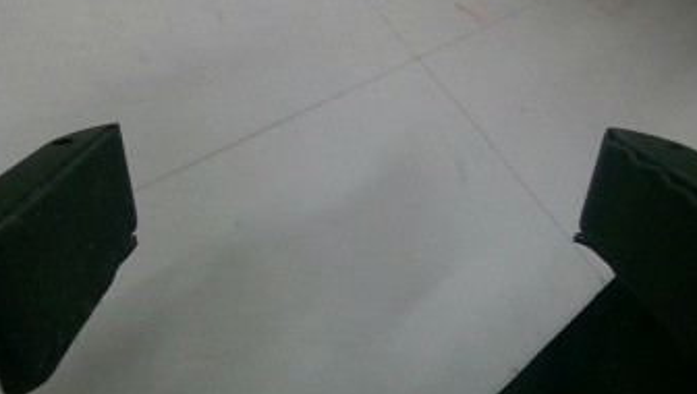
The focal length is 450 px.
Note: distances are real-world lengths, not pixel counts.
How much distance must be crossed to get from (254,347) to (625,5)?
24.6 centimetres

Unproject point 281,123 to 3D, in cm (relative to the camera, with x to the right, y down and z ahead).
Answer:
(-2.3, -2.5, 15.3)

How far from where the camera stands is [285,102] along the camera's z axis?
0.157m

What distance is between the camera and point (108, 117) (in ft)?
0.452

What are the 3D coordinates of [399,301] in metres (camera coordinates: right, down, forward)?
(0.015, 0.032, 0.139)

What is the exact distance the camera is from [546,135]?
183mm

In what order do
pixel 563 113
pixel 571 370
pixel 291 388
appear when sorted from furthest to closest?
pixel 563 113 → pixel 571 370 → pixel 291 388

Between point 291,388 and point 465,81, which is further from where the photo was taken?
point 465,81

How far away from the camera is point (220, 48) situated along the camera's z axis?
15.9 centimetres

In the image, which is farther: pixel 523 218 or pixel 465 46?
pixel 465 46

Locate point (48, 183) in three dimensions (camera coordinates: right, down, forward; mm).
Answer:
(-42, -2, 61)

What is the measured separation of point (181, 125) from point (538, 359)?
0.134 metres

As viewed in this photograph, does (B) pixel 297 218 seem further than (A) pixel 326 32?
No

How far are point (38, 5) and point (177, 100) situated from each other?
59mm

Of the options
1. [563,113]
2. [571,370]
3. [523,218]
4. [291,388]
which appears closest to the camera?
[291,388]

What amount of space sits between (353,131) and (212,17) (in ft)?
0.225

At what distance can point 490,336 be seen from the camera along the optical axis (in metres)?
0.142

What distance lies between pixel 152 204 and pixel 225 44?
0.217 ft

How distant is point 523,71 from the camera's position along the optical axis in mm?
195

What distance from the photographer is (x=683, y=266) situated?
0.068 m

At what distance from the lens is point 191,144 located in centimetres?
14.2

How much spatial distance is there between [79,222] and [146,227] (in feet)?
0.207

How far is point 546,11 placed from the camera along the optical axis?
0.216 metres
